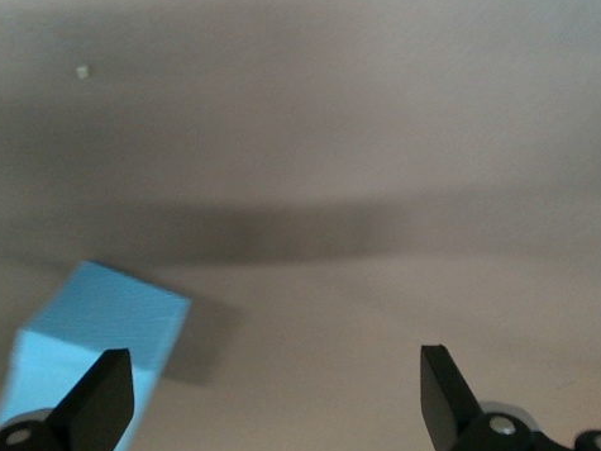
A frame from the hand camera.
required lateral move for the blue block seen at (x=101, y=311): left
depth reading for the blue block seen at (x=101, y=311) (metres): 0.24
